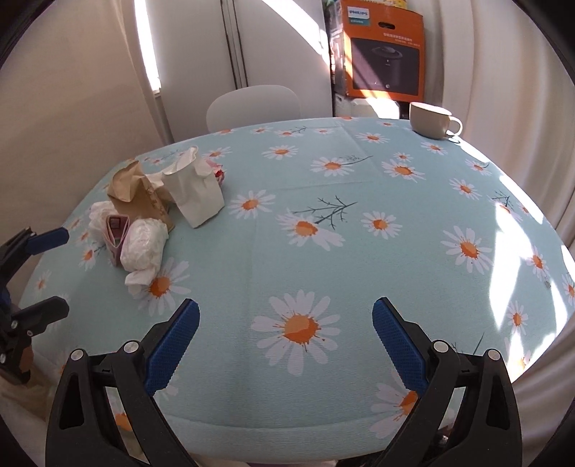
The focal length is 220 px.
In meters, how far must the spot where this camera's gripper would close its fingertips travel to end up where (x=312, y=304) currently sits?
0.035

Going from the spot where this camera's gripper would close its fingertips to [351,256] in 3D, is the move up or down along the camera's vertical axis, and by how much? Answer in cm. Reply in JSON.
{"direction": "up", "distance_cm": 2.2}

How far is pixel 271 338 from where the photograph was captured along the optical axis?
0.462 feet

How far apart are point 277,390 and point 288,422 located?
23 millimetres

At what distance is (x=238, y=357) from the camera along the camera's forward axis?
0.433 feet

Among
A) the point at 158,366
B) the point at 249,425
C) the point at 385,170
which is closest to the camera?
the point at 158,366

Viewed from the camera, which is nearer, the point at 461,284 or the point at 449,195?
the point at 461,284

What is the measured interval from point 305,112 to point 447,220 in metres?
1.180

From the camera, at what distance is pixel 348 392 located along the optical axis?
107 mm

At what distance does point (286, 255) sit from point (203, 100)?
1.258m

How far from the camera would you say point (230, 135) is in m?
0.468

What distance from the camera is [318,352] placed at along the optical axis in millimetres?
129

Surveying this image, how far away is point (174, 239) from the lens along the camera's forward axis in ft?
0.741

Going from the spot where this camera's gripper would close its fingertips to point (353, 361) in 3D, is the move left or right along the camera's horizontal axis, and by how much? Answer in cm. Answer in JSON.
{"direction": "right", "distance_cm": 4.5}

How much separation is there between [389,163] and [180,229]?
0.303 m

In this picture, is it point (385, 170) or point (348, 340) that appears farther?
point (385, 170)

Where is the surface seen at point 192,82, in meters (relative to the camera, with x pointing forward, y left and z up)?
(0.943, 0.511, 0.893)

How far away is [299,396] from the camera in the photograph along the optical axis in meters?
0.110

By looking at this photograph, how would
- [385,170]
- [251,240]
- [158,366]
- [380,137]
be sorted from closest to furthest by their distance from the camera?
[158,366]
[251,240]
[385,170]
[380,137]

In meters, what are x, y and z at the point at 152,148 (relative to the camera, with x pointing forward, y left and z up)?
(0.733, 0.532, 0.374)

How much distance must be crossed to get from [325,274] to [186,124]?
1.350 meters

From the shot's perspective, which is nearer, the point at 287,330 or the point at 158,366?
the point at 158,366

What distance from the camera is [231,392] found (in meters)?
0.114

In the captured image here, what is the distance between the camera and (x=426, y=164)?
0.287 metres

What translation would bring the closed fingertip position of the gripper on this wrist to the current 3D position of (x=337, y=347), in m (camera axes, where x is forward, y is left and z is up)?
(0.001, -0.035, -0.034)

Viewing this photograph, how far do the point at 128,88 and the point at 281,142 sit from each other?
0.710m

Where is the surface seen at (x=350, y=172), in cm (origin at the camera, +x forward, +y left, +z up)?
(28.0, -9.1, 9.1)
